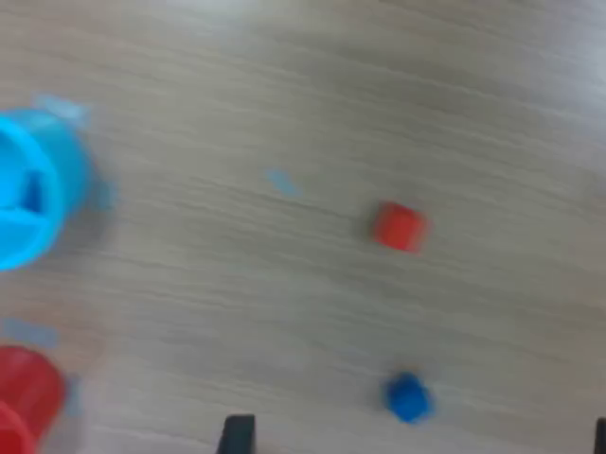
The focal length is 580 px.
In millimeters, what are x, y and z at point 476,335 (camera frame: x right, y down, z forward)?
(136, 83, 453)

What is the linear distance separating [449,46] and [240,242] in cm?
19.7

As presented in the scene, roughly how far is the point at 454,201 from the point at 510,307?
0.099 m

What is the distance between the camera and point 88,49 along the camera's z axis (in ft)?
1.252

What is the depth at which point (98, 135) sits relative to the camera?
0.401 m

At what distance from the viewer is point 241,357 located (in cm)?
46.2

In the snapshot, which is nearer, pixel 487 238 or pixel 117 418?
pixel 487 238

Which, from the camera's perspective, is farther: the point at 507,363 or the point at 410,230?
the point at 507,363

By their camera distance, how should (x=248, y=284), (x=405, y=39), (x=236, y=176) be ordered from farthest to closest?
1. (x=248, y=284)
2. (x=236, y=176)
3. (x=405, y=39)

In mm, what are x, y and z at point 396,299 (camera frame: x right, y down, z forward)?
(72, 54, 443)

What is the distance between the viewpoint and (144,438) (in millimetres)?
492

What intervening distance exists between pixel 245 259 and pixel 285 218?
45 mm

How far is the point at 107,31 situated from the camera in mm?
377

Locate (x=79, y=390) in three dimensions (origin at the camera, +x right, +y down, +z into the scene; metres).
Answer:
(-0.181, 0.131, 0.475)

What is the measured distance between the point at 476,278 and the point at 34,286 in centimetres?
33.4

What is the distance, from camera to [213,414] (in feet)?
1.582

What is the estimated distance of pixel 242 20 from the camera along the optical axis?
0.373 meters

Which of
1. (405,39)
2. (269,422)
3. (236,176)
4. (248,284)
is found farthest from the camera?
(269,422)

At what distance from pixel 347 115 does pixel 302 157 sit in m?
0.042

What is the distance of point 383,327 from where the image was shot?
452 mm

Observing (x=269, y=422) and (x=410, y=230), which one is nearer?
(x=410, y=230)

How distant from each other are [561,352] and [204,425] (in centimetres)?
29.4

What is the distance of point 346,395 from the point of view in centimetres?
47.4
